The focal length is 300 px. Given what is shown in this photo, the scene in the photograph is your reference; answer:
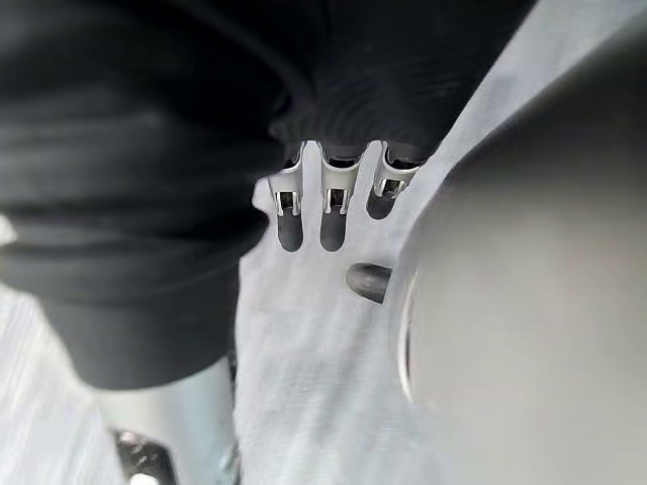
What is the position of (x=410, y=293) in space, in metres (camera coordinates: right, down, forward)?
(0.032, 0.013, 0.102)

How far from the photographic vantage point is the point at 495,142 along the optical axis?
8.9 cm

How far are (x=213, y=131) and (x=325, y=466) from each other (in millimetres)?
617

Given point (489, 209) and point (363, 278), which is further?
point (363, 278)

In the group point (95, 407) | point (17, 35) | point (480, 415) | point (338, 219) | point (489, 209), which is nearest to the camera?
point (17, 35)

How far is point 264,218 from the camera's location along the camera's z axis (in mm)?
64

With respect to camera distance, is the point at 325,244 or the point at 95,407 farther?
the point at 95,407

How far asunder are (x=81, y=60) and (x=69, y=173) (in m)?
0.014

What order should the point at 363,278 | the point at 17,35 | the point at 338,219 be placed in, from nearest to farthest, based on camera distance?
the point at 17,35, the point at 338,219, the point at 363,278

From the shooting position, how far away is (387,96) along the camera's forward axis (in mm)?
71

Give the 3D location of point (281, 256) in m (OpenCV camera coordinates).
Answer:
(-0.069, 0.003, 0.622)

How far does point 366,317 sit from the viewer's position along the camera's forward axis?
1.747 ft

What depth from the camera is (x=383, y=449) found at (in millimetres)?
492

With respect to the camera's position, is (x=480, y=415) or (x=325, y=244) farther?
(x=325, y=244)

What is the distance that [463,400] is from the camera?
0.281 feet

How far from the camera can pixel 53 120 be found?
36 millimetres

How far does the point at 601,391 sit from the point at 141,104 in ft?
0.315

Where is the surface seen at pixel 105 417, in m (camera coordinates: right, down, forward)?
(-0.036, 0.028, 0.053)

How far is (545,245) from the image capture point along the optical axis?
0.071m

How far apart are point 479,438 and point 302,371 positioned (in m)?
0.519

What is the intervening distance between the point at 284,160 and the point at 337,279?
500mm

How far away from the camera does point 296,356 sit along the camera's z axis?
22.68 inches

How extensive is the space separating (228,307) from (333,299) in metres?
0.509
